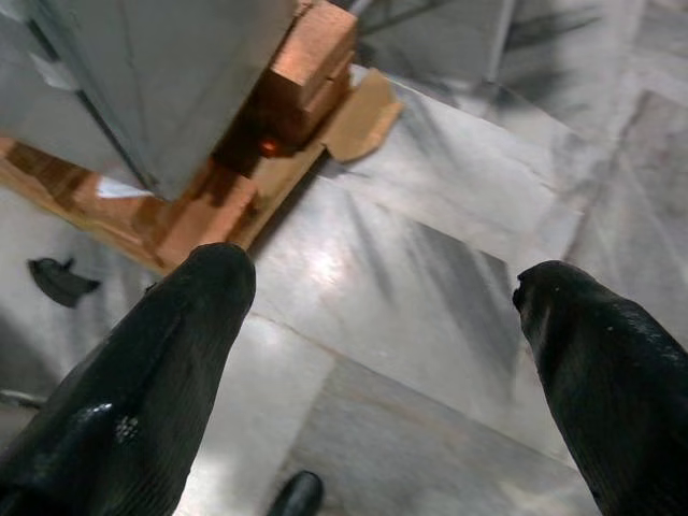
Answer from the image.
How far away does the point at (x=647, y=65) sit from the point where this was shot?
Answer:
107.7 centimetres
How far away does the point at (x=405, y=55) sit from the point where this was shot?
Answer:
102.5 centimetres
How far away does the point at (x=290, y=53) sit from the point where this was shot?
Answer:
75.8 centimetres
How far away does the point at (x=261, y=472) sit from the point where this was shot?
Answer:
69.4 centimetres
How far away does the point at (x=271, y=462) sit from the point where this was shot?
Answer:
70.0 centimetres
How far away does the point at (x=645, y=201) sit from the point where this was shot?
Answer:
93.8 centimetres
